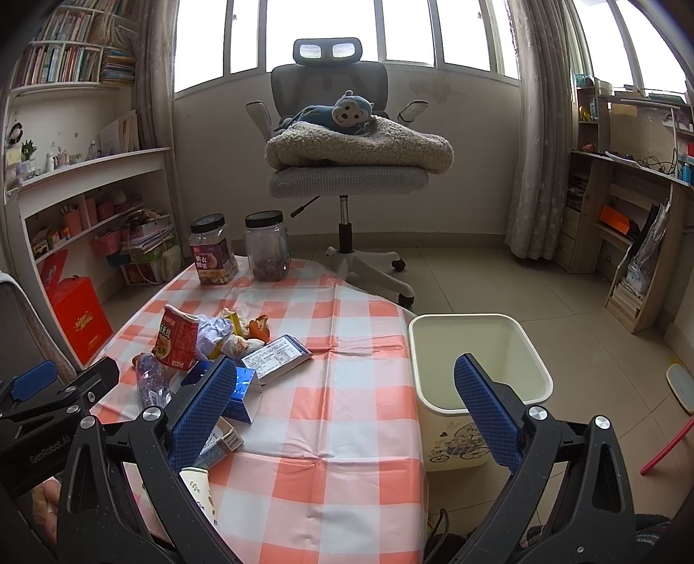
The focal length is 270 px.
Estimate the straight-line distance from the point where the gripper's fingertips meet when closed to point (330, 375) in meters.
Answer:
0.267

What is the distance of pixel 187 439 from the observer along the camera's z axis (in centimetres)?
6.4

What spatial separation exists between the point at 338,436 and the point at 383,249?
4.432 ft

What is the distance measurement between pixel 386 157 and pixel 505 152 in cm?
110.6

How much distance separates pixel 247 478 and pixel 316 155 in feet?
2.352

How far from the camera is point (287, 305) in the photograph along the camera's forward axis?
548mm

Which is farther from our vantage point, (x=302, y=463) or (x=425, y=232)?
(x=425, y=232)

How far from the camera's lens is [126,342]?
1.392 ft

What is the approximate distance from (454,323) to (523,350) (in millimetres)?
148

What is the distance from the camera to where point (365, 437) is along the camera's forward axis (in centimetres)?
28.0

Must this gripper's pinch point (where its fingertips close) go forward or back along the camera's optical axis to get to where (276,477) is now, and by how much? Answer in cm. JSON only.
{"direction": "forward", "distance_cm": 10.0}

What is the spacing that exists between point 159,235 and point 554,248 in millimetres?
2278

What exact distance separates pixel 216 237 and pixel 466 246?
4.635 feet

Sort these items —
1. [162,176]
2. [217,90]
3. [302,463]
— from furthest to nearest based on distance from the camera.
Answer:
[162,176], [217,90], [302,463]

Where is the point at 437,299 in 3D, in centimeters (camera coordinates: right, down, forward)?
(36.5, 6.4, 103.5)

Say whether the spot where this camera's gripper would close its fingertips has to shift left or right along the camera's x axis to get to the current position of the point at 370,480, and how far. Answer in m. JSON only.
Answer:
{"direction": "right", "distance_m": 0.023}

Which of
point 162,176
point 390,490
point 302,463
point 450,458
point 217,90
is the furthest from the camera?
point 162,176

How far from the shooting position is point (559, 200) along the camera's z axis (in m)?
1.081

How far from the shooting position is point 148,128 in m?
1.053

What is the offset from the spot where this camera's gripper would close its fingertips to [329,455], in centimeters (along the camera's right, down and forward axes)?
(-2.1, 15.9, 12.9)

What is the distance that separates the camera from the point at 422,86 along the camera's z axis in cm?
112.3

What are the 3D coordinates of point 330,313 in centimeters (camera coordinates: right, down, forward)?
(-3.3, 5.8, 51.6)

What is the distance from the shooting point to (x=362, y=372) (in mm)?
377

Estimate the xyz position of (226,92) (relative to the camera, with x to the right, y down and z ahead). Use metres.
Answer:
(-0.692, -1.094, 1.122)

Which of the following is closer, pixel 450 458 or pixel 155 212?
pixel 450 458

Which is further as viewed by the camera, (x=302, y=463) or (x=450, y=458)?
(x=450, y=458)

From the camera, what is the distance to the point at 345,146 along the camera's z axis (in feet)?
2.140
